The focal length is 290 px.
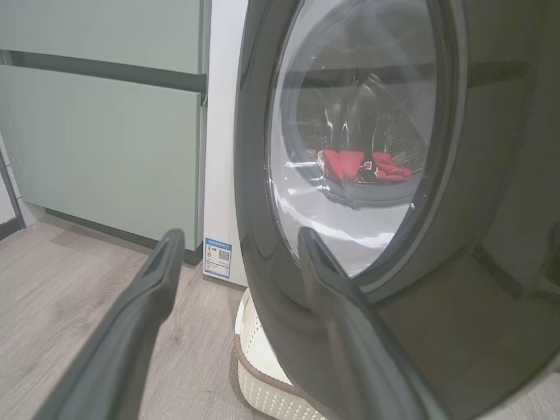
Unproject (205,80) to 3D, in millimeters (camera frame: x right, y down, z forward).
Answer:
(-138, -242, 529)

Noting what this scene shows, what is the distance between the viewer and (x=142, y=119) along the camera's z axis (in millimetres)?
587

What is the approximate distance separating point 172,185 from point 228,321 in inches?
13.82

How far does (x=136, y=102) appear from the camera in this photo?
57.2 cm

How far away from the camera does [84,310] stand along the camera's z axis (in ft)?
2.037

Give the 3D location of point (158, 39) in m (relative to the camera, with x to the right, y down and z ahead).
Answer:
(-0.222, -0.314, 0.508)

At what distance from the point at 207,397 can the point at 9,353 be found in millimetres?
419

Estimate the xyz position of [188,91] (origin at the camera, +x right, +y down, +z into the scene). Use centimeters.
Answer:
(-17.5, -22.8, 54.2)

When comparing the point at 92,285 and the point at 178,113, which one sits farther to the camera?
the point at 92,285

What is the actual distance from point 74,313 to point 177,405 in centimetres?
33.7

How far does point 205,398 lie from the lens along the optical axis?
1.669 feet

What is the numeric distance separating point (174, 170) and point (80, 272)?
413mm

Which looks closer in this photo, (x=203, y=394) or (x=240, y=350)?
(x=240, y=350)

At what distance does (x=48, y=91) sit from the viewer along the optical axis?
0.603 m

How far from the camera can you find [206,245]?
2.283 feet

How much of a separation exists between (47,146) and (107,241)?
32.1cm

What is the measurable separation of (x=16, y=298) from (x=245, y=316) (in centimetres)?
58.0

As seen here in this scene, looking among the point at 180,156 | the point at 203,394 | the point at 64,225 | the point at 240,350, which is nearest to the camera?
the point at 240,350

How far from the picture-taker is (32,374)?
0.476m

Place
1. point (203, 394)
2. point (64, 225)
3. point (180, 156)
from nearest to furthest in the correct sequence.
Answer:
1. point (203, 394)
2. point (180, 156)
3. point (64, 225)

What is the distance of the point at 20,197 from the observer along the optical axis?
2.582 feet

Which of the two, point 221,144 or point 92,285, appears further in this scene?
point 92,285

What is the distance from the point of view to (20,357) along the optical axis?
49.6cm
